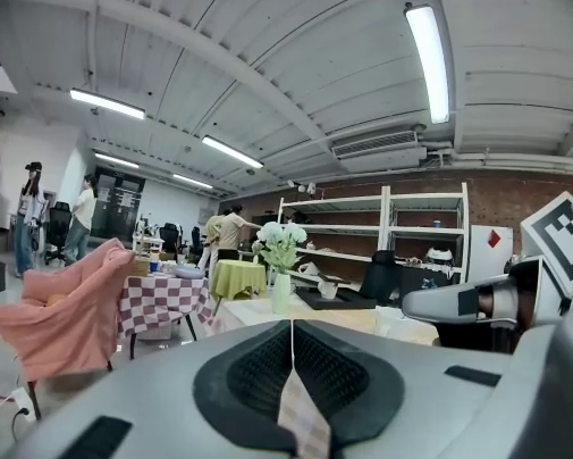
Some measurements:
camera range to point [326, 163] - 3.44 meters
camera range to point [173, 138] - 2.94 meters
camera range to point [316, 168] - 3.72 meters
